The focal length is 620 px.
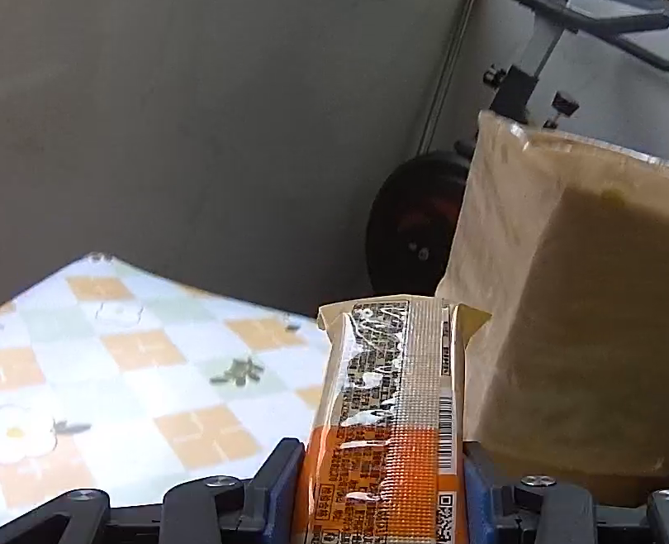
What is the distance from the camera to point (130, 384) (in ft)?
1.330

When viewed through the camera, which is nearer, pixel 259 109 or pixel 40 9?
pixel 40 9

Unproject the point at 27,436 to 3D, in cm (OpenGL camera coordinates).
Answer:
(-18.7, -9.6, -33.3)

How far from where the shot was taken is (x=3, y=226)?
97.9 centimetres

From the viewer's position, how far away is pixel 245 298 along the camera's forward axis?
145.8 centimetres

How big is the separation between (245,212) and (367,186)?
1.235 feet

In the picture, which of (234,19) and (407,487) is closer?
(407,487)

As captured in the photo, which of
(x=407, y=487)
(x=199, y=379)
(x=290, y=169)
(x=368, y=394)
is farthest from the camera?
(x=290, y=169)

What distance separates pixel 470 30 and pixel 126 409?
1.484m

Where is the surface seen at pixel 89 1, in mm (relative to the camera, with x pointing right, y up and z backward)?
(-419, 460, -923)

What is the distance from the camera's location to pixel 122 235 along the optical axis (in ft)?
3.803

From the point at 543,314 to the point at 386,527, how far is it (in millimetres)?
178

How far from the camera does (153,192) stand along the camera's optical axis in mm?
1170

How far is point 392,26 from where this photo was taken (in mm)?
1422

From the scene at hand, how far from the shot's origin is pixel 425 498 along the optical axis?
0.377ft

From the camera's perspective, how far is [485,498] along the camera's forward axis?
104mm

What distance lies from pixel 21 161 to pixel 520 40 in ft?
3.931

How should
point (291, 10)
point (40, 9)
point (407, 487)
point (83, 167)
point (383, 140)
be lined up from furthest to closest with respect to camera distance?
1. point (383, 140)
2. point (291, 10)
3. point (83, 167)
4. point (40, 9)
5. point (407, 487)

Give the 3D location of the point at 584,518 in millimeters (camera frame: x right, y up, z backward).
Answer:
(38, -37, -83)

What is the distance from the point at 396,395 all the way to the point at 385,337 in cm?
2.0

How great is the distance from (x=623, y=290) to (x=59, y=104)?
0.975 m

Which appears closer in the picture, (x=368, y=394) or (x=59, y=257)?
(x=368, y=394)

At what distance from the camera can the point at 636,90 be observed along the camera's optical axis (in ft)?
4.231
